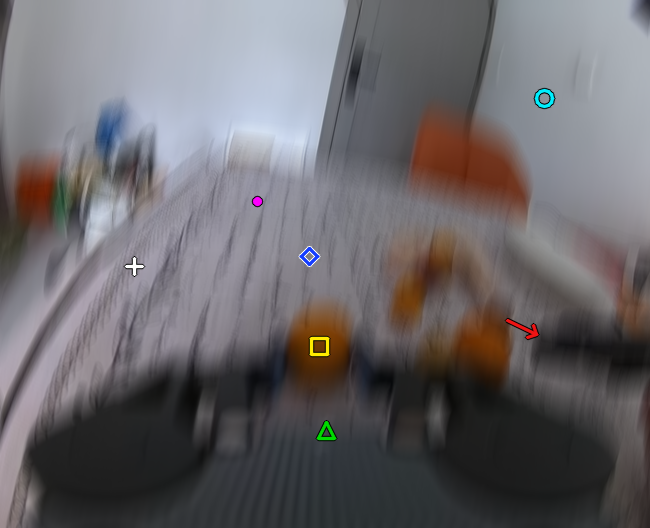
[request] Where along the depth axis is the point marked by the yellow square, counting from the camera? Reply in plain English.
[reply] The distance from the camera to the point marked by the yellow square comes out to 5.2 inches.
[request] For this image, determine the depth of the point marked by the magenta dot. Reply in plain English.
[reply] Looking through the camera, the point marked by the magenta dot is about 13.4 inches away.
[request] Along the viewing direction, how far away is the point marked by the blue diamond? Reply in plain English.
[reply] The point marked by the blue diamond appears at a camera distance of 10.1 inches.
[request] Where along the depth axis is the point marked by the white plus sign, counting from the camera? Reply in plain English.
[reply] From where the picture was taken, the point marked by the white plus sign is about 7.9 inches away.
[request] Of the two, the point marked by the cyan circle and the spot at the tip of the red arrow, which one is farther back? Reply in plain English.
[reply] Of the point marked by the cyan circle and the spot at the tip of the red arrow, the camera is farther from the point marked by the cyan circle.
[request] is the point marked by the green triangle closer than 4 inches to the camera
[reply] Yep.
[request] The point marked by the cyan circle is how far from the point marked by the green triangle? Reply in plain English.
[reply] Between the point marked by the green triangle and the point marked by the cyan circle, the distance is 61.3 inches.
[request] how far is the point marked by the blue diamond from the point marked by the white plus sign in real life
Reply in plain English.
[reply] The real-world distance between the point marked by the white plus sign and the point marked by the blue diamond is approximately 5.7 inches.
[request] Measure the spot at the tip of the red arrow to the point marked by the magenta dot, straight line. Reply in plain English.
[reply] The 3D distance between the spot at the tip of the red arrow and the point marked by the magenta dot comes to 12.9 inches.
